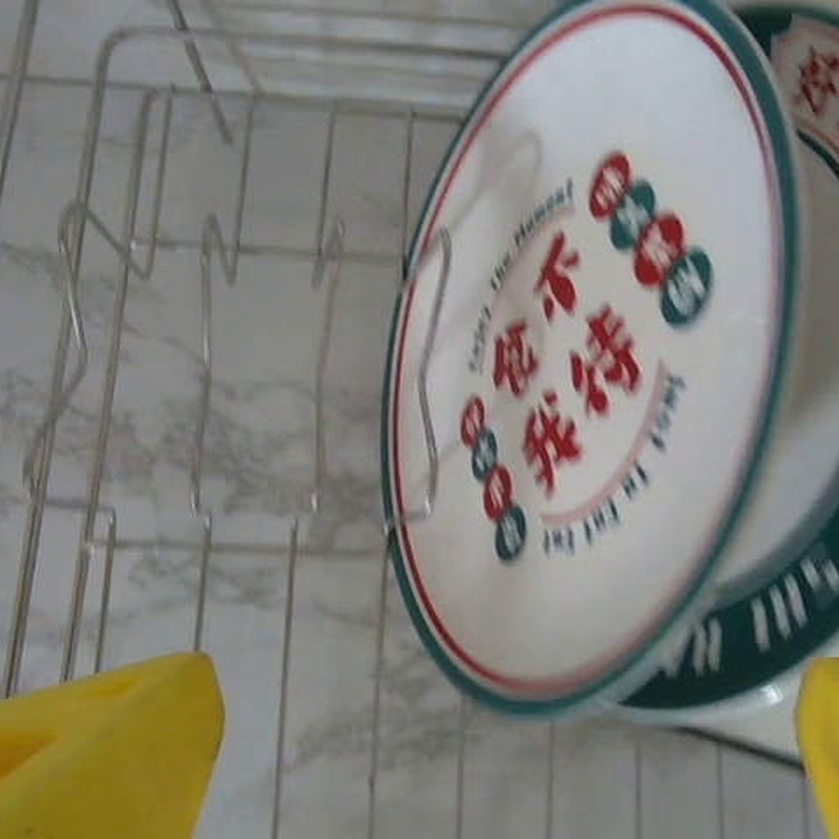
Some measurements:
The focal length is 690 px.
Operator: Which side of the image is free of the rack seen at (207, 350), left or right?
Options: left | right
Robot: right
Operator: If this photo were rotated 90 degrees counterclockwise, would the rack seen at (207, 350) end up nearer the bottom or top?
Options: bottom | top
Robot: bottom
